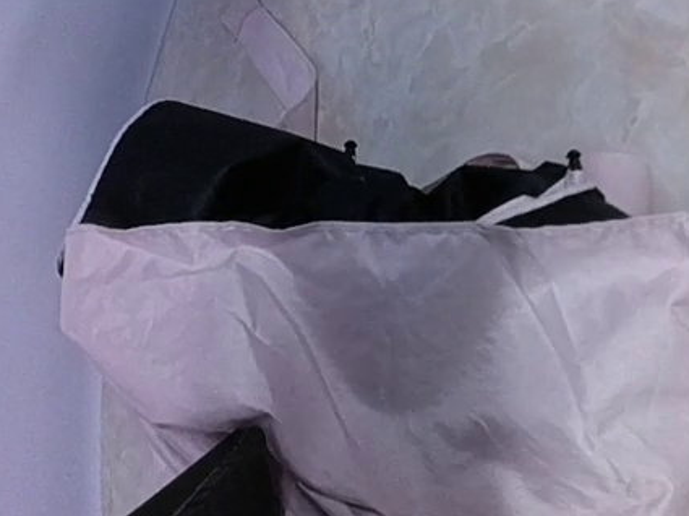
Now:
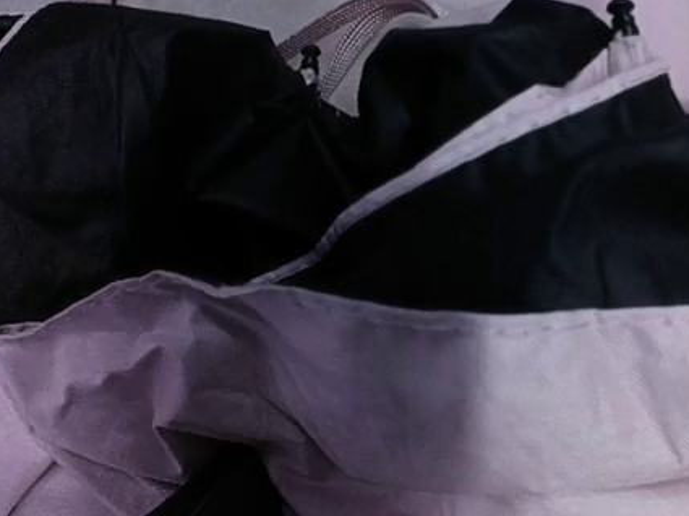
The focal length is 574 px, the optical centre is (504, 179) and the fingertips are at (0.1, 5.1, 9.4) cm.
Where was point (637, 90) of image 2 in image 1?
[574, 196]
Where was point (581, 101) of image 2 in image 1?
[543, 201]
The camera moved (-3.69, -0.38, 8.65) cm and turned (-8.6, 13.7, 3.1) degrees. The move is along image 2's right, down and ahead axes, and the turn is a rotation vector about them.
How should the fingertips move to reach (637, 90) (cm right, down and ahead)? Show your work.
In image 1: (574, 196)
Lens distortion: small
Without the rotation = (574, 196) rotated by (8.6, -13.7, -3.1) degrees = (434, 109)
Shift in x = 434 − 637 = -203 px
Pixels from centre = 434 − 504 = -70 px
Depth = (focal length × move right − pixels from centre × move ahead) / shift = (574 × (-3.69) − (-70) × 8.65) / (-203) = (-2118.06 − (-605.5)) / (-203) = -1512.56 / (-203) = 7.5 cm
Right of the camera = (x − centre x) × depth / focal length = (637 − 504) × 7.5 / 574 = 1.7 cm
Down from the camera = (y − centre y) × depth / focal length = (90 − 179) × 7.5 / 574 = -1.2 cm
From the fingertips = (right, down, depth) − fingertips = (1.7, -1.2, 7.5) − (0.1, 5.1, 9.4) = (1.6, -6.3, -1.9) cm
Between the fingers? no
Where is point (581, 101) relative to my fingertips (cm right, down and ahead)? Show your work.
In image 1: (543, 201)
Lens distortion: small
Without the rotation = (543, 201) rotated by (8.6, -13.7, -3.1) degrees = (403, 116)
Shift in x = 403 − 581 = -178 px
Pixels from centre = 403 − 504 = -101 px
Depth = (focal length × move right − pixels from centre × move ahead) / shift = (574 × (-3.69) − (-101) × 8.65) / (-178) = (-2118.06 − (-873.65)) / (-178) = -1244.41 / (-178) = 7.0 cm
Right of the camera = (x − centre x) × depth / focal length = (581 − 504) × 7.0 / 574 = 0.9 cm
Down from the camera = (y − centre y) × depth / focal length = (101 − 179) × 7.0 / 574 = -1.0 cm
From the fingertips = (right, down, depth) − fingertips = (0.9, -1.0, 7.0) − (0.1, 5.1, 9.4) = (0.8, -6.1, -2.4) cm
Between the fingers? no
